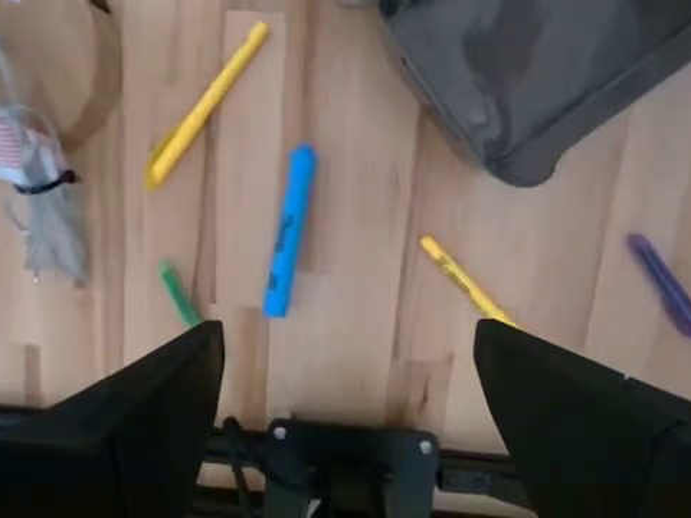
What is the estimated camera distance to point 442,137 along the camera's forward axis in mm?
324

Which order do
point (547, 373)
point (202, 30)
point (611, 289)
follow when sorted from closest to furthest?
point (547, 373), point (202, 30), point (611, 289)

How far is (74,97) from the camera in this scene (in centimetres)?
28.9

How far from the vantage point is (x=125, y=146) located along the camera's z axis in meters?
0.327

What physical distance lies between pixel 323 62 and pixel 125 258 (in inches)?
7.97

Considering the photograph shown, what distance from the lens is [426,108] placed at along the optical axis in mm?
321

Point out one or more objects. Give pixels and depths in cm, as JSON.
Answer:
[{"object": "blue marker", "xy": [290, 228], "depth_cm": 32.1}]

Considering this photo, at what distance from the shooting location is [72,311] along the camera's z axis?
1.144 feet

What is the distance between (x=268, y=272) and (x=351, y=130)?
118 mm

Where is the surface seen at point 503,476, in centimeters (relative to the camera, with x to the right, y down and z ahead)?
(11.6, 16.2, 35.0)

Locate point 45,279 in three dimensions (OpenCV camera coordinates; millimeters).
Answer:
(-233, 16, 344)

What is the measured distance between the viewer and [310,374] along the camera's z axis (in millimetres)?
357

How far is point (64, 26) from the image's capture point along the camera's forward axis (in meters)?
0.281

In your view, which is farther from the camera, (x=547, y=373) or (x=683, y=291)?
(x=683, y=291)

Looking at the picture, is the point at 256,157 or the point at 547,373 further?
the point at 256,157

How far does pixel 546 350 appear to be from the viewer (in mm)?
90

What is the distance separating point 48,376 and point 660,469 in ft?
1.363

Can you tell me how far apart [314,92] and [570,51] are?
0.169 meters
